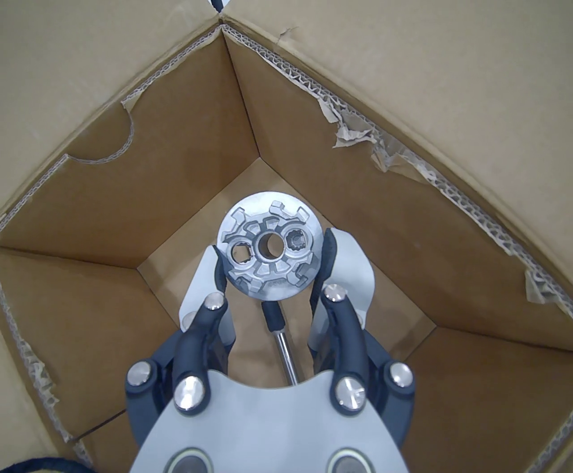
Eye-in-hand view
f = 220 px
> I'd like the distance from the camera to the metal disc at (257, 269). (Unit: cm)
10.9
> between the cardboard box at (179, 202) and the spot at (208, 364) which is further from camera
cardboard box at (179, 202)
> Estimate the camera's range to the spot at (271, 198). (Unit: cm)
10.9
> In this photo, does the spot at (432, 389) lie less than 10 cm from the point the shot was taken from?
no
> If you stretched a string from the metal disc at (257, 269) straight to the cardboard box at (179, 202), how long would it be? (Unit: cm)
17.9
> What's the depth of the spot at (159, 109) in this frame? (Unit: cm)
15.4
